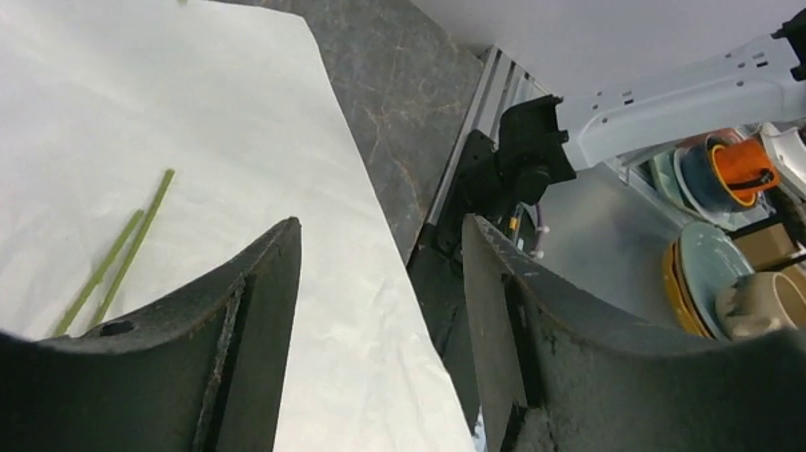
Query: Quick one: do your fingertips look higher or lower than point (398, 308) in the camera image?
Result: higher
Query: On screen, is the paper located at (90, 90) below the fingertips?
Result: no
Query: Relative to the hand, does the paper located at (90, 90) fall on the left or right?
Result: left
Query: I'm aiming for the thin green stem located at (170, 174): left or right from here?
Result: left
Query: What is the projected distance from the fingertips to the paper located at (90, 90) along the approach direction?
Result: approx. 236 millimeters
